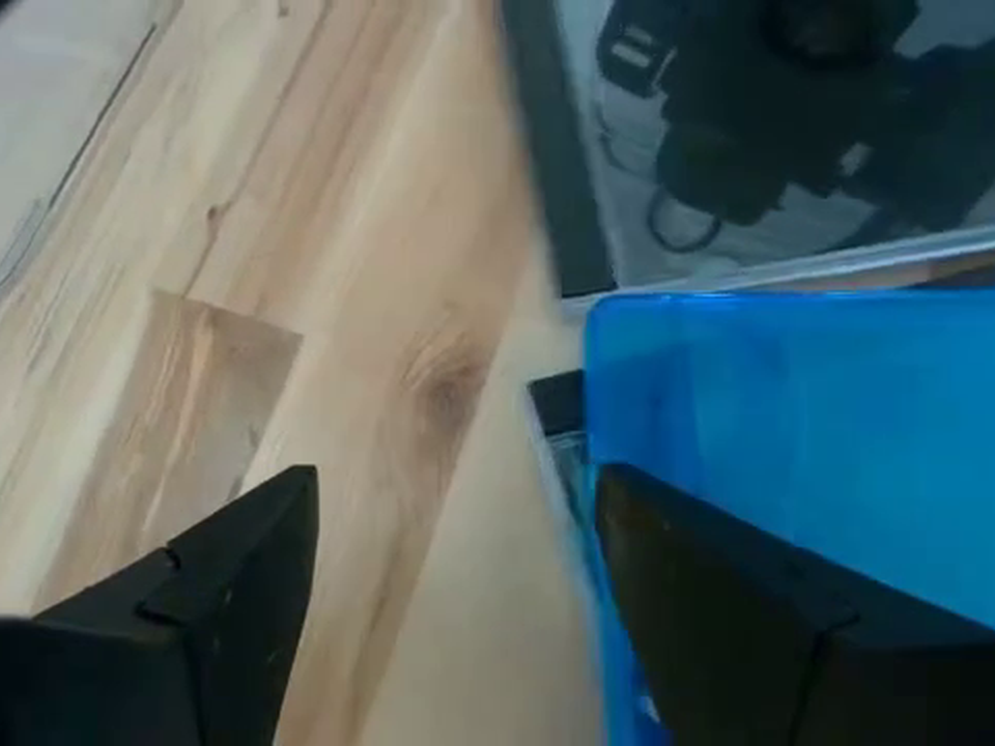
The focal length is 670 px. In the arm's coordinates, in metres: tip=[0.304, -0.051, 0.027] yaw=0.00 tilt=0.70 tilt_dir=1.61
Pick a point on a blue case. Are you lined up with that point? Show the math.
Blue case: at (830, 456)
Where the gripper would land if lowered vertically: (454, 530)
Error right in the picture ≈ 0.074 m
Error up in the picture ≈ 0.010 m
Picture right, in the arm's axes = (cos(yaw), sin(yaw)) = (cos(0.00), sin(0.00)) = (1.000, 0.000)
Picture up, in the arm's axes = (-sin(yaw), cos(yaw)) = (0.000, 1.000)
Move = error right × picture right + error up × picture up = 0.074 × (1.000, 0.000) + 0.010 × (0.000, 1.000) = (0.074, 0.010) m
Target = tip + move = (0.304, -0.051) + (0.074, 0.010) = (0.378, -0.041) m
Length of the move = √(0.074² + 0.010²) = 0.075 m
Lined up (within 0.02 m)? 0.075 ≥ 0.02, so no
